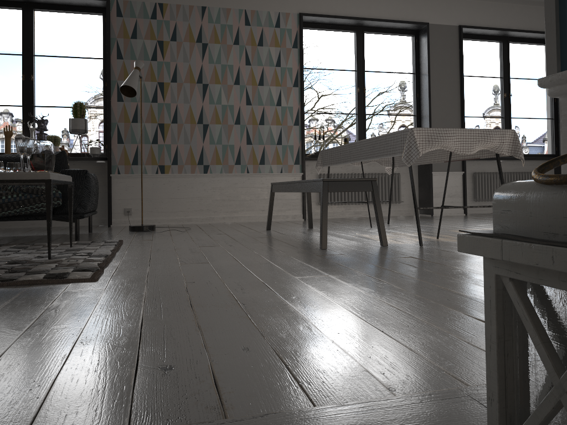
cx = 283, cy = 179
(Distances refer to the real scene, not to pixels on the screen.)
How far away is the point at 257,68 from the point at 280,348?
17.1ft

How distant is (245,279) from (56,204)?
2.39 meters

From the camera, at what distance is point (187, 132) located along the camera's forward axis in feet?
19.1

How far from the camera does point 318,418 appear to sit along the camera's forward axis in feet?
2.68

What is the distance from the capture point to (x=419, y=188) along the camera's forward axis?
22.5 feet

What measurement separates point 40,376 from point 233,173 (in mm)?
4950

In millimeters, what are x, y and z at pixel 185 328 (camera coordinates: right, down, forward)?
(-277, 423, 1382)

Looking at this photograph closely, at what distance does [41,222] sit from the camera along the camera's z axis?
223 inches

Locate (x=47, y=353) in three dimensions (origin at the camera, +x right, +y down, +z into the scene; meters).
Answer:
(-0.57, 0.42, 1.18)

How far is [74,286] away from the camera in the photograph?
6.63ft

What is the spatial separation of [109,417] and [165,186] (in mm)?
5043

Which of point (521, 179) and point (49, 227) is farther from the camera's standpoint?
point (521, 179)

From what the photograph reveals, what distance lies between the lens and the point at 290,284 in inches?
78.1

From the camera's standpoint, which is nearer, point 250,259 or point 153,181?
point 250,259

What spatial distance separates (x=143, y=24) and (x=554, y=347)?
232 inches

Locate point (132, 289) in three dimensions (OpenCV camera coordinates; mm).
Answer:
(-593, 435, 1926)

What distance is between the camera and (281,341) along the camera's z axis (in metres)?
1.25

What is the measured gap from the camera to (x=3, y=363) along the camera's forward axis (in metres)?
1.12

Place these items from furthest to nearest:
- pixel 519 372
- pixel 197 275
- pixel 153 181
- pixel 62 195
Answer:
pixel 153 181 > pixel 62 195 > pixel 197 275 > pixel 519 372

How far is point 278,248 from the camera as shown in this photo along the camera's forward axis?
3217mm

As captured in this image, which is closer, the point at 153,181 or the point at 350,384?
the point at 350,384

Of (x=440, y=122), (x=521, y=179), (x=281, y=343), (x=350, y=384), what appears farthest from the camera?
(x=521, y=179)

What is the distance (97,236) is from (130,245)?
99 centimetres
